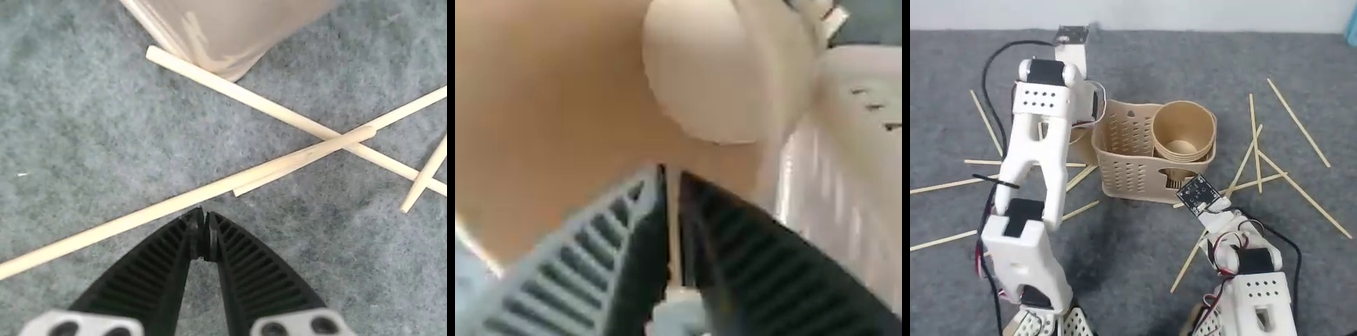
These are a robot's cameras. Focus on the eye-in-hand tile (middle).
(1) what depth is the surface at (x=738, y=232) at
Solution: The camera is 11.4cm from the surface at (x=738, y=232).
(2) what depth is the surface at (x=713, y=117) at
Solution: The camera is 21.3cm from the surface at (x=713, y=117).
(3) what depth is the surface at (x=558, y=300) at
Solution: The camera is 10.2cm from the surface at (x=558, y=300).
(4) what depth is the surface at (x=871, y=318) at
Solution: The camera is 9.4cm from the surface at (x=871, y=318).
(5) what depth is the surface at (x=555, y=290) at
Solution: The camera is 10.4cm from the surface at (x=555, y=290).
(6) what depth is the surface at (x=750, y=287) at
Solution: The camera is 10.3cm from the surface at (x=750, y=287).
